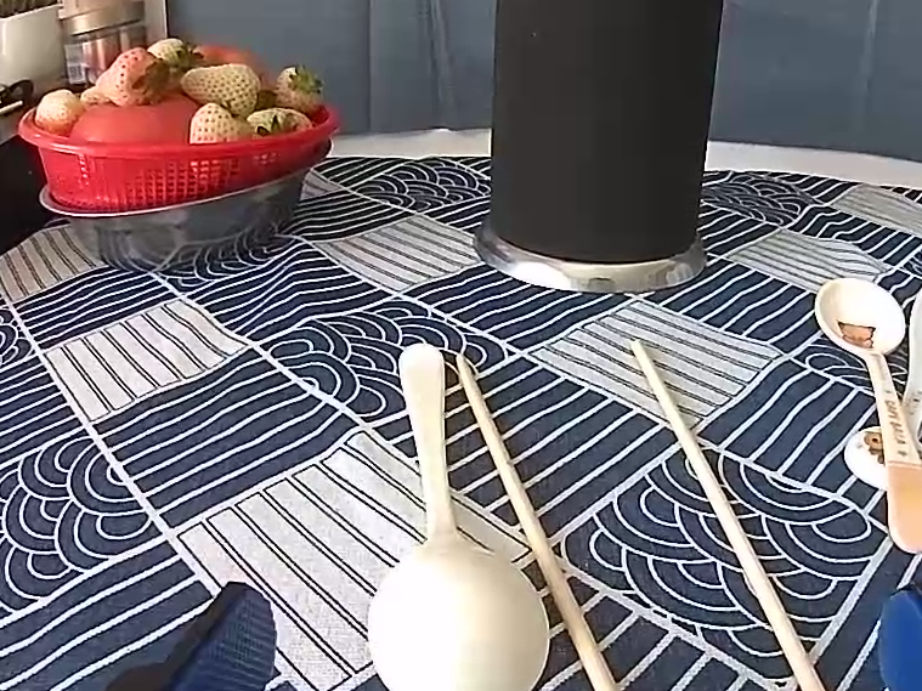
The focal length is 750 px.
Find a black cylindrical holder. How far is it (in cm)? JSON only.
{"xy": [605, 20], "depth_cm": 28.1}
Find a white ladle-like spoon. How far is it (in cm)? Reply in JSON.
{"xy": [456, 622], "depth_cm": 15.4}
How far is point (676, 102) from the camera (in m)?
0.310
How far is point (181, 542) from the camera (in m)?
0.186
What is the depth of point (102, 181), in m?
0.282
